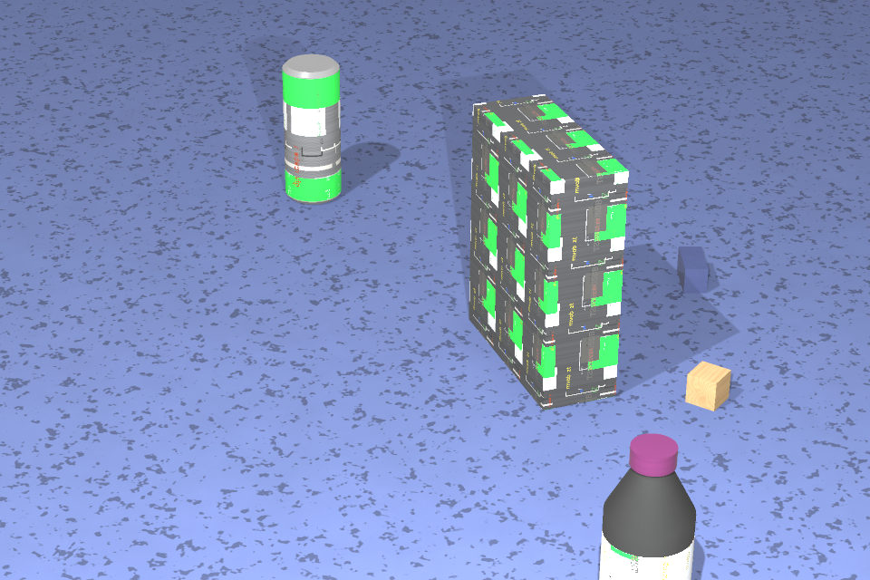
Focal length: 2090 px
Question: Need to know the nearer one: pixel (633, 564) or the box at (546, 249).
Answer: pixel (633, 564)

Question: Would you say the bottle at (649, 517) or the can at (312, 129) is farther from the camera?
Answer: can

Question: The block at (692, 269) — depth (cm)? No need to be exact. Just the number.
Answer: 181

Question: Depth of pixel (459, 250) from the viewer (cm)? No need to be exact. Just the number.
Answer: 189

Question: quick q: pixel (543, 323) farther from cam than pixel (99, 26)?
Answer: no

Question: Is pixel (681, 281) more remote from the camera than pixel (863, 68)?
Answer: no

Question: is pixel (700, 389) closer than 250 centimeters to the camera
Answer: yes

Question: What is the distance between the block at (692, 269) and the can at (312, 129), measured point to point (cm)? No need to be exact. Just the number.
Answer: 38

